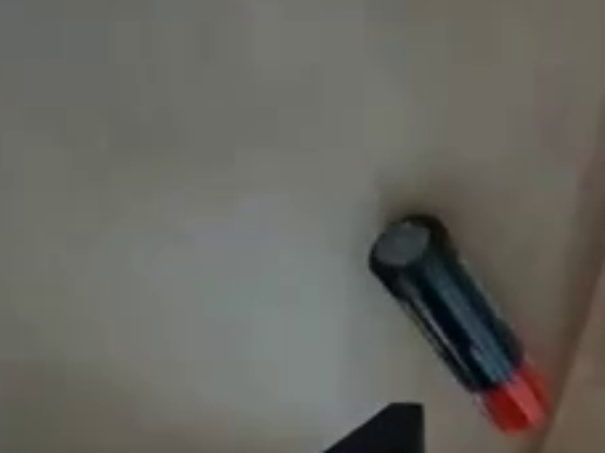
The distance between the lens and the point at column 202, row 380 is 16.8 centimeters.
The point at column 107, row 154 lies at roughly 13.7 centimeters from the camera.
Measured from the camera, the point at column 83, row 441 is 18.2 centimeters away.
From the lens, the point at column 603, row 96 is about 12.3 centimeters away.
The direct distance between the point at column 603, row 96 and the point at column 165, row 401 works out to 10.1 centimeters.
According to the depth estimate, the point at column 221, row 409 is 17.3 centimeters from the camera.
